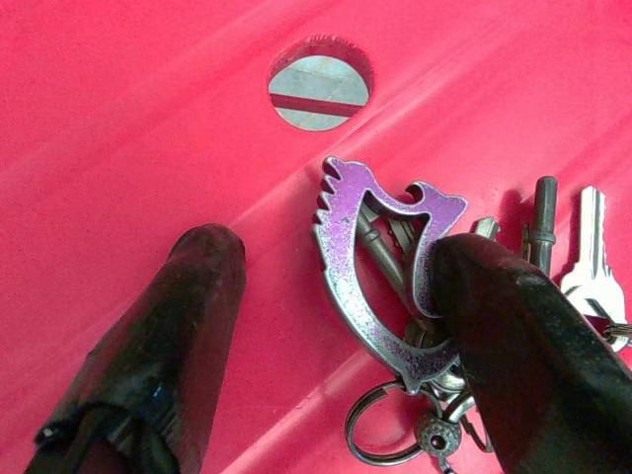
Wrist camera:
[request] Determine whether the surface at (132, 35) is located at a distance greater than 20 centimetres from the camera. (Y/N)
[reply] N
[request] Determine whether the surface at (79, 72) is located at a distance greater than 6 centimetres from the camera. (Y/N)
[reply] Y
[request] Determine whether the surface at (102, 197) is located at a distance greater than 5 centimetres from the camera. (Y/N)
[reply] Y
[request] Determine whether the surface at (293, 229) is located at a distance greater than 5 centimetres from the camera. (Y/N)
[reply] Y
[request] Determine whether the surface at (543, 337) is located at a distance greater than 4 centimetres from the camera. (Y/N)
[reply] Y
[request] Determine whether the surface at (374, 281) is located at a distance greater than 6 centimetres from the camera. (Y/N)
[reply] Y
